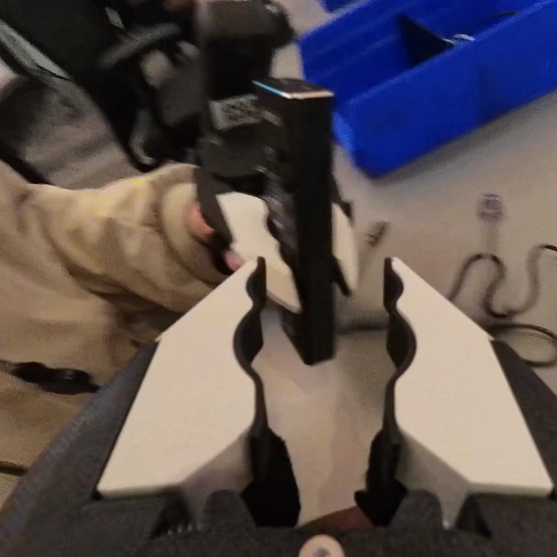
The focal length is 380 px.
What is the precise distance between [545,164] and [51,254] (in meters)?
0.482

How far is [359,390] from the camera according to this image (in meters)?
0.295

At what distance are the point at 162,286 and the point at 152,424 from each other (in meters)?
0.310

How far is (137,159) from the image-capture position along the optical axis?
138.3 cm

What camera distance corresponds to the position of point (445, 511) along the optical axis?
0.199 ft

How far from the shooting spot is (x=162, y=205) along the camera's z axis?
360 mm

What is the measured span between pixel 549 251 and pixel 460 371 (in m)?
0.289

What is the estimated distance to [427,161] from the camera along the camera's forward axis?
42.0cm

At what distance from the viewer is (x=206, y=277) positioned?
37.3 centimetres

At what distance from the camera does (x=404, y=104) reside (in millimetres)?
375

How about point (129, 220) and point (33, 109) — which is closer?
point (129, 220)

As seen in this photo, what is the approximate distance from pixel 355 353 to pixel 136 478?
26.8cm

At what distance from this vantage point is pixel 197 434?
7.1 cm

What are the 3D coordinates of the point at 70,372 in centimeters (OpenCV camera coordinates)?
(-16.2, 7.7, 32.5)

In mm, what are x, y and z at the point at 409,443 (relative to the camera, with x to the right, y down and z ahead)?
(24, 30, 65)

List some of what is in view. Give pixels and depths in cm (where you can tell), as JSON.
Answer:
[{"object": "whole hub", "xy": [307, 218], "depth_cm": 19.5}, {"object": "dark cable", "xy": [528, 301]}]
